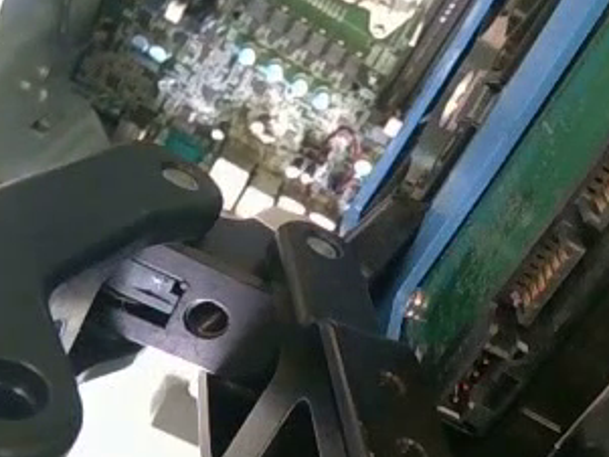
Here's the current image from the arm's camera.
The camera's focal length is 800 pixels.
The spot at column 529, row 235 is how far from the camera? 0.102 metres.
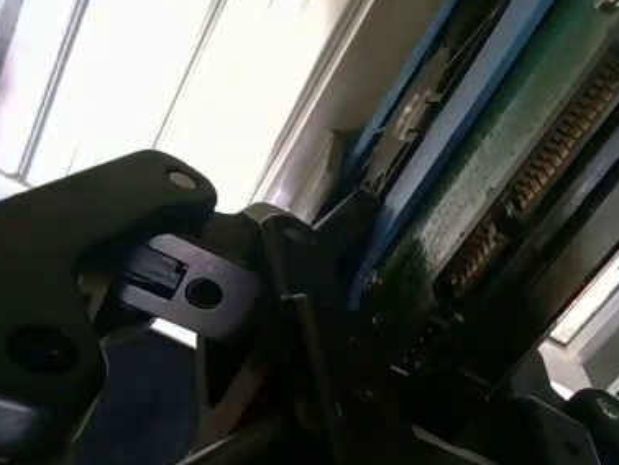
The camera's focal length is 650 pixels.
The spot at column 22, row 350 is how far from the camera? 0.068 metres.
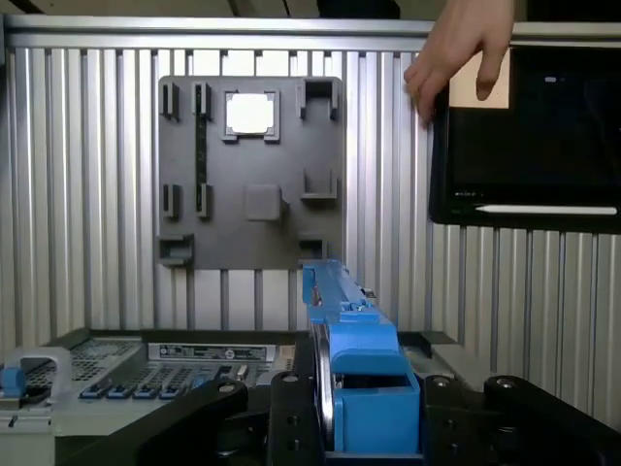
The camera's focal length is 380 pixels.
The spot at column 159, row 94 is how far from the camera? 0.404 metres.
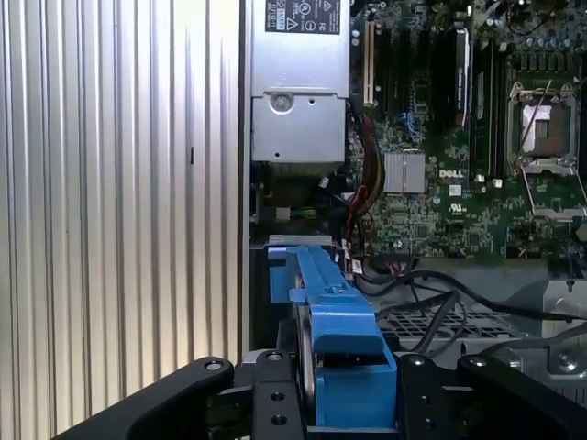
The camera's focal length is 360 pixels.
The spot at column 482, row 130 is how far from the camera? 0.374 metres.
